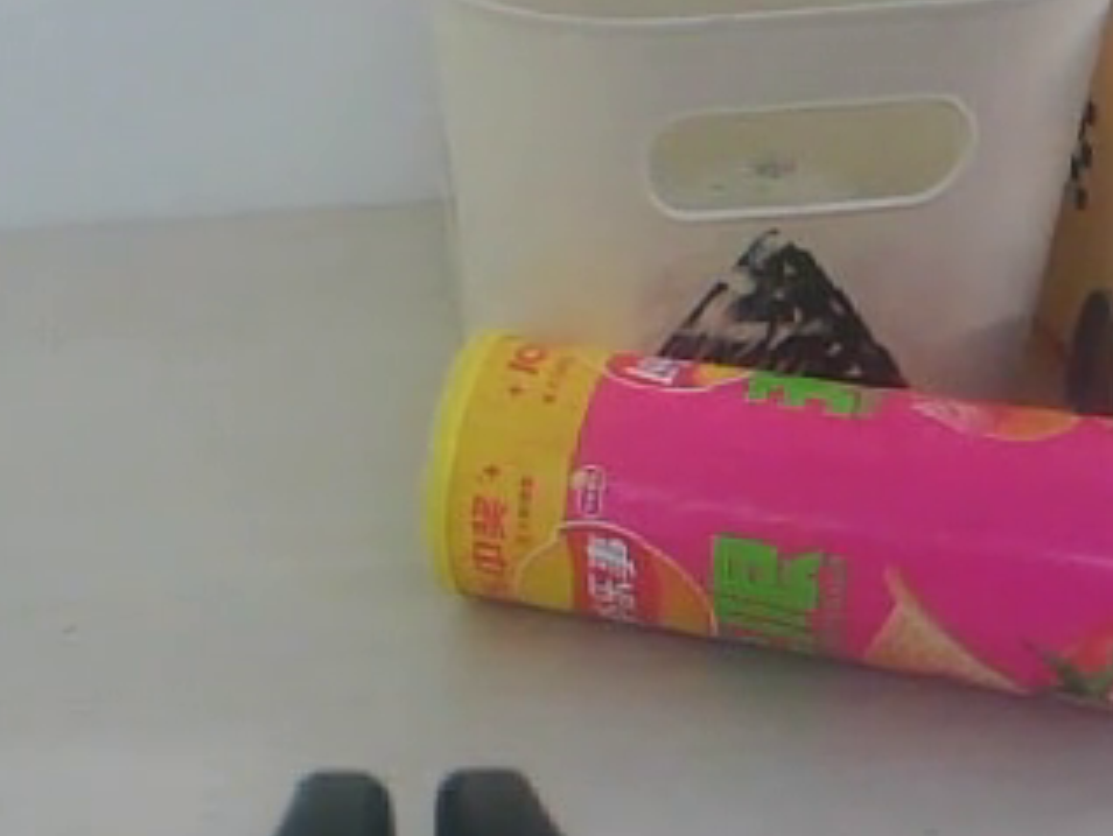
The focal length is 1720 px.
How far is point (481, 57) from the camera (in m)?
0.43
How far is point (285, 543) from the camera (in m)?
0.49
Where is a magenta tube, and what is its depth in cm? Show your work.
Position in the image: (918, 540)
Edge pixels: (897, 668), (933, 401)
Size in the image = √((933 − 897)² + (668 − 401)²) = 269 px
True size ≈ 6.2 cm
Distance from the camera = focal length × true size ÷ size in the image = 1720 × 6.2 ÷ 269 = 39.6 cm
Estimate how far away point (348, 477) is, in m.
0.52
